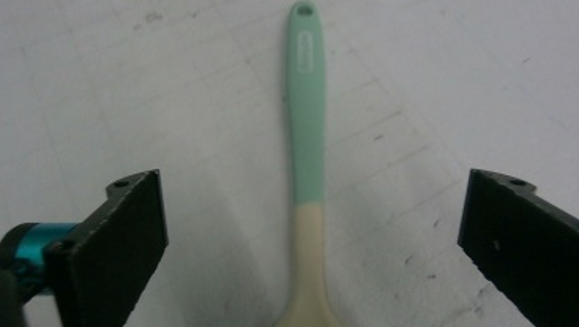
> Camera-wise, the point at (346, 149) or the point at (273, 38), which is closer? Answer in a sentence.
Comparing the point at (346, 149) with the point at (273, 38), the nearer to the camera is the point at (346, 149).
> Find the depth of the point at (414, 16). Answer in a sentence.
By my estimate, the point at (414, 16) is 0.178 metres from the camera.
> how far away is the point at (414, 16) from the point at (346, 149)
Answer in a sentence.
A straight line from the point at (346, 149) to the point at (414, 16) would be 0.085 metres long.
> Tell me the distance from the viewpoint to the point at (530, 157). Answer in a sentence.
The camera is separated from the point at (530, 157) by 0.148 metres.
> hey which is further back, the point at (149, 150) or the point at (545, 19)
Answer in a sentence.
Looking at the point at (149, 150) and the point at (545, 19), the one further back is the point at (545, 19).
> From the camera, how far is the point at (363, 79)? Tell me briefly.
The point at (363, 79) is at a depth of 0.160 metres.
